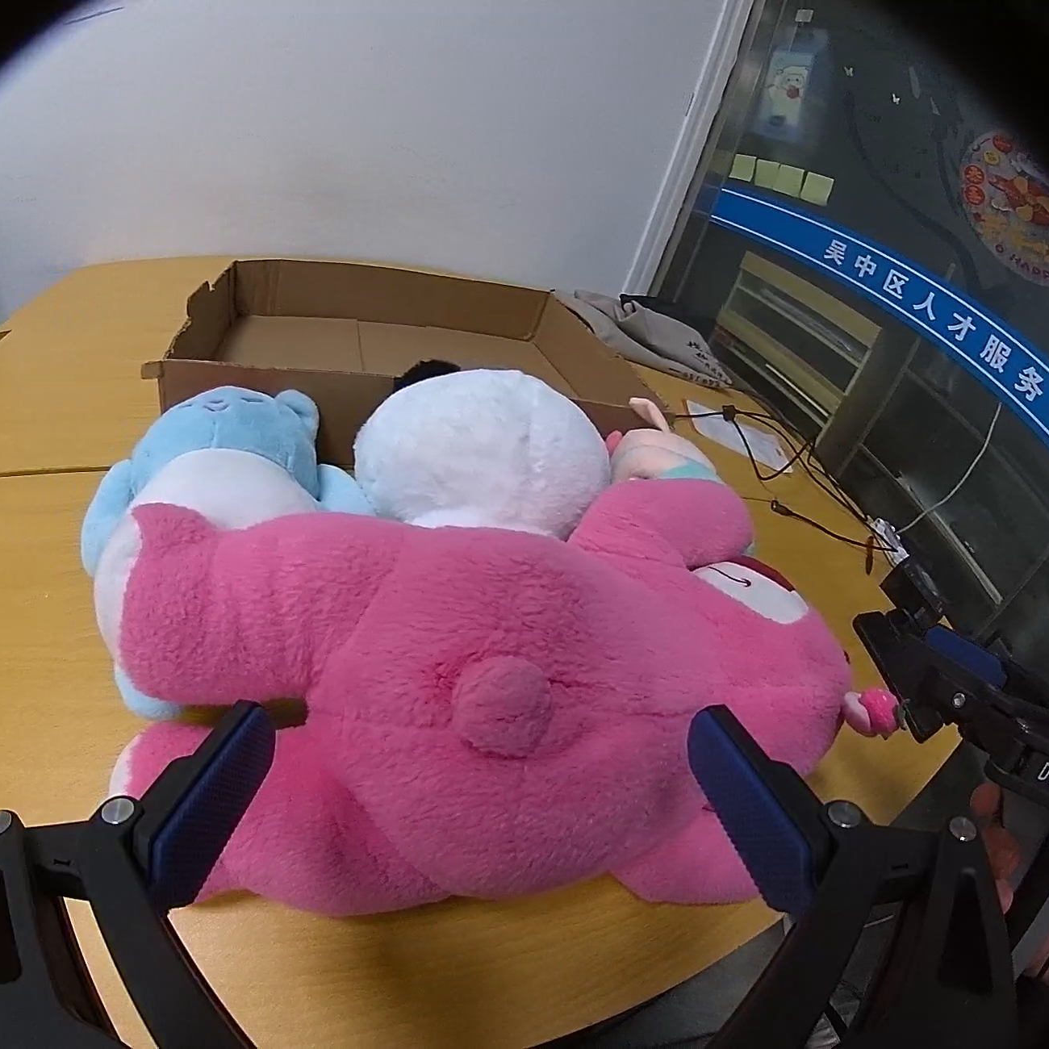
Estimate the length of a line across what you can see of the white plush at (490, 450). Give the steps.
Physical span: about 15.3 cm
Endpoints: (357, 439), (608, 460)
Span in the image = sqrt((608 - 357)^2 + (460 - 439)^2) = 252 px
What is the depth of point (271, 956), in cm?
14.4
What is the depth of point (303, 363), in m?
0.474
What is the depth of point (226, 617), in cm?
14.5
